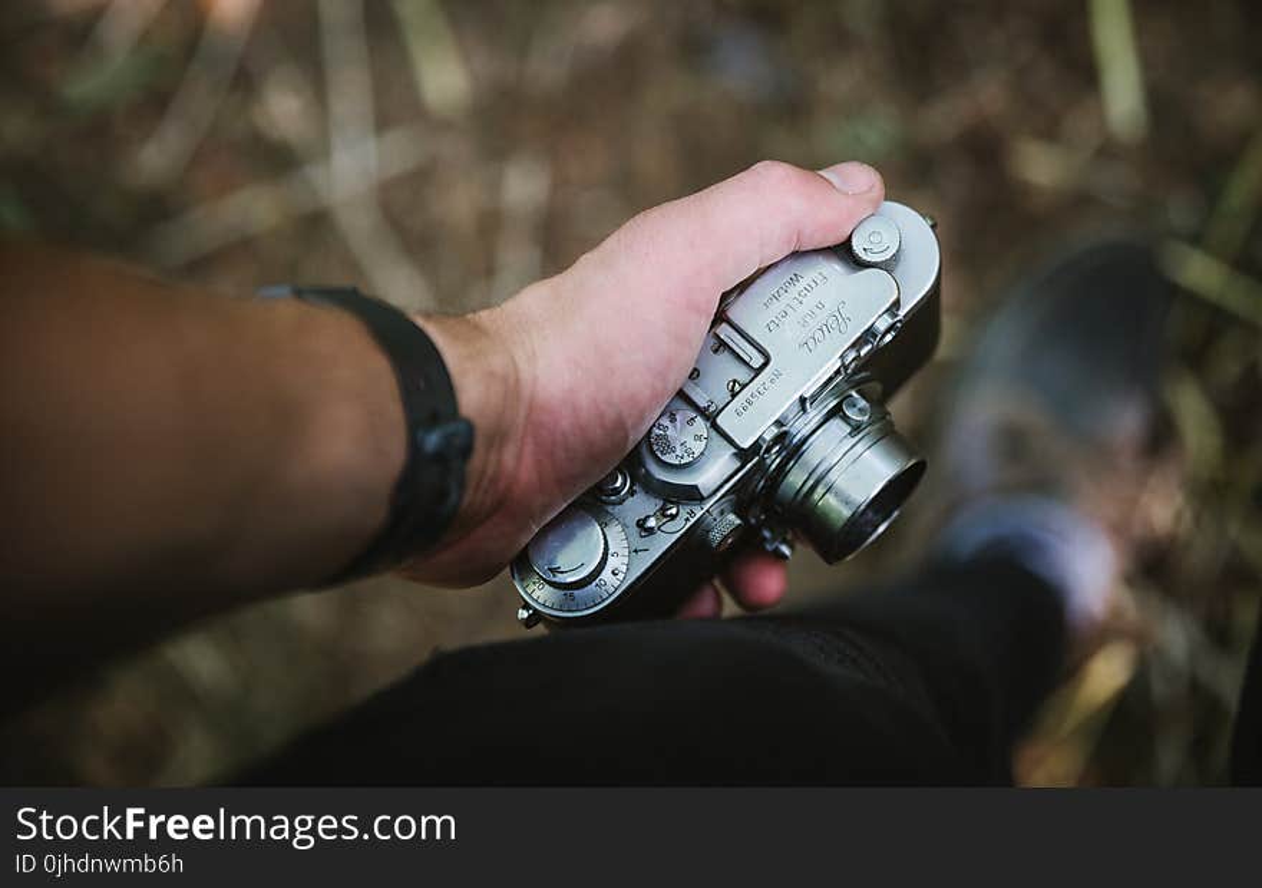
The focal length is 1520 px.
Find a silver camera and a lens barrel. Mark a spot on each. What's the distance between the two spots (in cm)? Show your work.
Silver camera: pixel (759, 433), depth ≈ 34.4 cm
Lens barrel: pixel (846, 482), depth ≈ 34.7 cm
Difference in the image plane ≈ 2.3 cm
Depth difference = 34.7 - 34.4 = 0.3 cm
Straight-line distance = sqrt(difference in the image plane^2 + depth difference^2) = sqrt(2.3^2 + 0.3^2) = 2.3 cm
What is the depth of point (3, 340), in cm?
26.4
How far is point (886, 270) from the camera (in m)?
0.355
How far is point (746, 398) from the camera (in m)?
0.346
